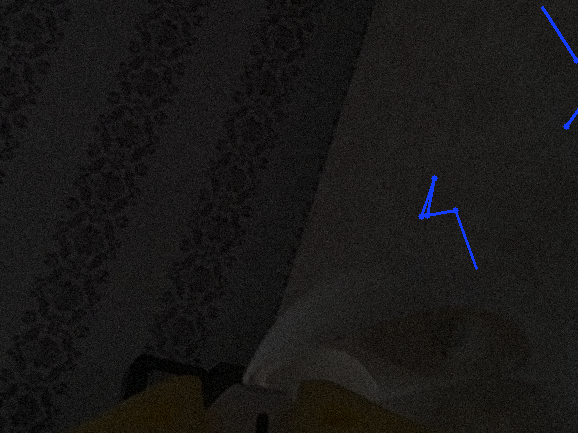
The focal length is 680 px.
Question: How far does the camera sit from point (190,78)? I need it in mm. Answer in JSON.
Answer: {"result_mm": 743}

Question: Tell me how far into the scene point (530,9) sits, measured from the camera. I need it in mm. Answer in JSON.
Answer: {"result_mm": 553}

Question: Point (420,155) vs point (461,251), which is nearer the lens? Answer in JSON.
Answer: {"result": "point (461,251)"}

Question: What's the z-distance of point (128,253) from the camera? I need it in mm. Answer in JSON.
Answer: {"result_mm": 717}

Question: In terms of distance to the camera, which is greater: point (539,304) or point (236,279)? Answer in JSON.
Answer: {"result": "point (236,279)"}

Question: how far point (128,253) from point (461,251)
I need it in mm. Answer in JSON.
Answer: {"result_mm": 357}

